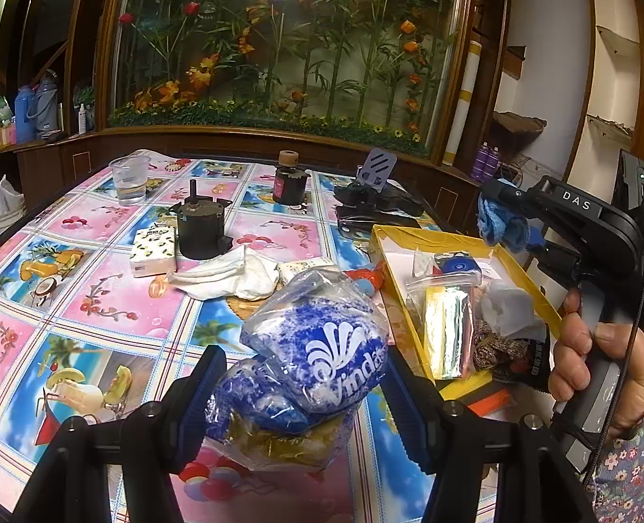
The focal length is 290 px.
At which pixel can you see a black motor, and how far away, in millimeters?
[202, 229], 311 millimeters

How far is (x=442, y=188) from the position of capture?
1464 mm

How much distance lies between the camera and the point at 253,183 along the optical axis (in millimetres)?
583

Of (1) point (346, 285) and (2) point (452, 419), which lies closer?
(2) point (452, 419)

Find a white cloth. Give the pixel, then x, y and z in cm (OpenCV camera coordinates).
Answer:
(228, 277), at (-9.4, 1.6, 28.2)

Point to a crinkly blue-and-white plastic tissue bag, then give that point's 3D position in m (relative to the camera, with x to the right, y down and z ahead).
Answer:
(313, 362), at (-0.002, 0.032, 0.088)

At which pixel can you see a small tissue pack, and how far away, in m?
[152,253], 0.282 m

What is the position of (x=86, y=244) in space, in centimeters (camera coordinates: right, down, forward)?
(-32.4, -2.8, 30.5)

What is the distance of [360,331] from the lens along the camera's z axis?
101mm

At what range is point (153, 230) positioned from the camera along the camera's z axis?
0.321m

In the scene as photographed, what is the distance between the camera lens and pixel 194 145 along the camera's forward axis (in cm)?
124.3

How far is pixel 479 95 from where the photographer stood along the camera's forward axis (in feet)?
4.275

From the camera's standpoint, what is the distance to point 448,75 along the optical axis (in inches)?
47.86

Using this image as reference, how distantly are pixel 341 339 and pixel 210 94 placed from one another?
4.923ft

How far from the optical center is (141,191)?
0.425 m

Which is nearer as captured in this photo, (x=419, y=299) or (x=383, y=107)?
(x=419, y=299)

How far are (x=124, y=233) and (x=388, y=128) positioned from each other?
140.4cm

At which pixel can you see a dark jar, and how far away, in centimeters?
[288,184], 49.6 centimeters

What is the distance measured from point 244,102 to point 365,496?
4.989 feet

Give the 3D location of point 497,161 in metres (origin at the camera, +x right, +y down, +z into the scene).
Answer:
(0.944, -0.540, 1.291)

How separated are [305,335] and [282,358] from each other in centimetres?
1.1

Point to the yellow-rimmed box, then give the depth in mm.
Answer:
(427, 239), 424 mm

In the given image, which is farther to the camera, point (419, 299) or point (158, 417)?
point (419, 299)
